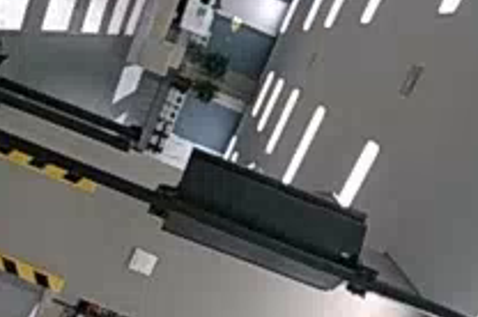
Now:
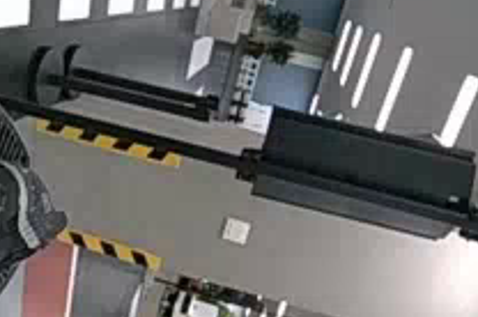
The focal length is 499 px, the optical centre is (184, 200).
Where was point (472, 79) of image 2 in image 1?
[372, 144]
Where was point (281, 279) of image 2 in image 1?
[179, 313]
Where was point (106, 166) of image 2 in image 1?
[19, 182]
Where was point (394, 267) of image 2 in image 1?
[285, 312]
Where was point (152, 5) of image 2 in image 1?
[87, 28]
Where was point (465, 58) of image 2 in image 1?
[369, 123]
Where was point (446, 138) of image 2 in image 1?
[345, 197]
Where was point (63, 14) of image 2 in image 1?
out of view
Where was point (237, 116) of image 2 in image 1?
[157, 145]
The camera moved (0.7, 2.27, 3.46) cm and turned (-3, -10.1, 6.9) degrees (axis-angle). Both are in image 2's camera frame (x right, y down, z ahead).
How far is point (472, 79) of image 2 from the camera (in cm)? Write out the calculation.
In image 1: (372, 144)
Lens distortion: small
Corrected for the turn = (372, 144) rotated by (3, 10.1, -6.9) degrees = (472, 81)
Parallax in y = 81 - 79 = 2 px, too small to triangulate
Depth: about 394.1 cm
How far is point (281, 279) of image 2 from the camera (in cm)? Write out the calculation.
In image 1: (179, 313)
Lens distortion: small
Corrected for the turn = (179, 313) rotated by (3, 10.1, -6.9) degrees = (279, 282)
Parallax in y = 282 - 279 = 3 px, too small to triangulate
Depth: about 264.4 cm
